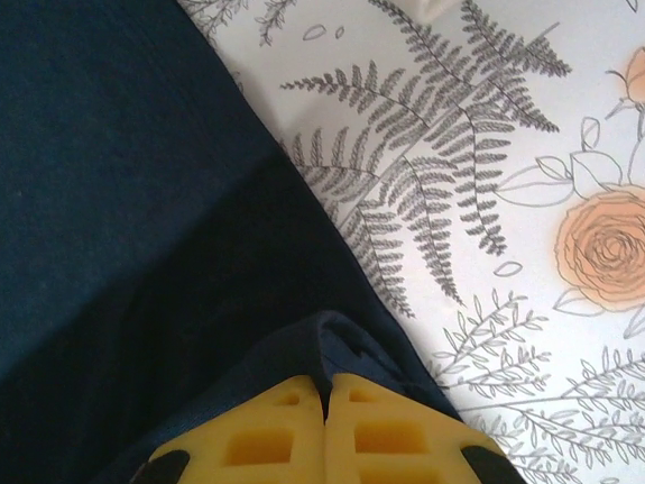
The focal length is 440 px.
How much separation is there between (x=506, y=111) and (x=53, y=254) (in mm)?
187

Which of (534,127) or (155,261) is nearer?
(534,127)

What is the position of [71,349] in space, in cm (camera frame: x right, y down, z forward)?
(-10.8, 4.6, 18.6)

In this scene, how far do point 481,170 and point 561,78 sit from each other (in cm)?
3.9

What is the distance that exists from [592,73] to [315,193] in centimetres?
10.2

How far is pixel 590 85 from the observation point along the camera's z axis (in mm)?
143

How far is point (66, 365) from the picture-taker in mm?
187

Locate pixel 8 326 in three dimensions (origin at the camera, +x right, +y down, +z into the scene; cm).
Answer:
(-13.7, 3.7, 18.8)

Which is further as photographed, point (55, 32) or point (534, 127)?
point (55, 32)

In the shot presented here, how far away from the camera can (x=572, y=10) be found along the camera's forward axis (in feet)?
0.465

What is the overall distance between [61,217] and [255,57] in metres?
0.104

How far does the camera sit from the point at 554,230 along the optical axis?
0.494ft

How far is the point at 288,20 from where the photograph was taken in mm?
157

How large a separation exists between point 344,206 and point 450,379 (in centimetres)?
7.5

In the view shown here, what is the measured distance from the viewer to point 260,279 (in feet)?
0.553

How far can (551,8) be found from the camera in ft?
0.468

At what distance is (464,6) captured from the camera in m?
0.147

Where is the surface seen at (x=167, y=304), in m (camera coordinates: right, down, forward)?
(-0.063, 0.025, 0.178)

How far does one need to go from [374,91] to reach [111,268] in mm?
126

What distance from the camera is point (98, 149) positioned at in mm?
174
